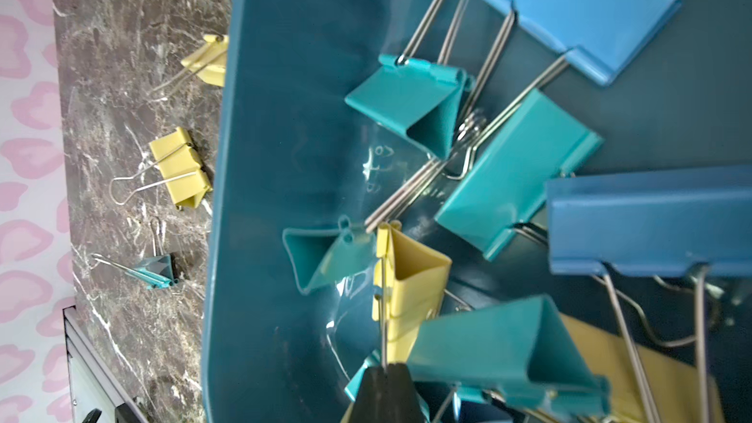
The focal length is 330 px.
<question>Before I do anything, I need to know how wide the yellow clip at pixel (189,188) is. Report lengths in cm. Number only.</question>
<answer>2.9</answer>
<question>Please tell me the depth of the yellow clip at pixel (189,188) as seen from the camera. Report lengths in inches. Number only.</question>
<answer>9.1</answer>
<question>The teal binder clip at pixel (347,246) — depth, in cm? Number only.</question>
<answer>11.9</answer>
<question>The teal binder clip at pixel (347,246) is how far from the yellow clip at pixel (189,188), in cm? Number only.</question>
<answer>17.0</answer>
